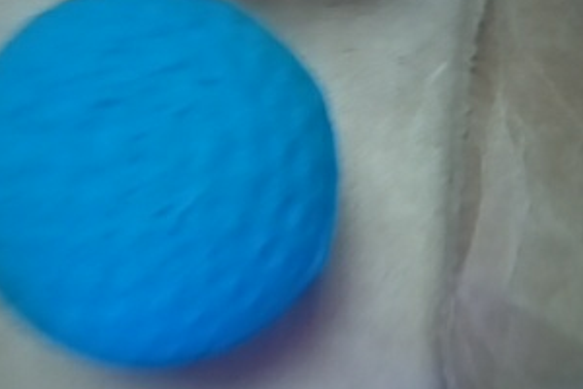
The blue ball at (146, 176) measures 38 millimeters across.
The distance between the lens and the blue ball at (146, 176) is 61 millimeters.
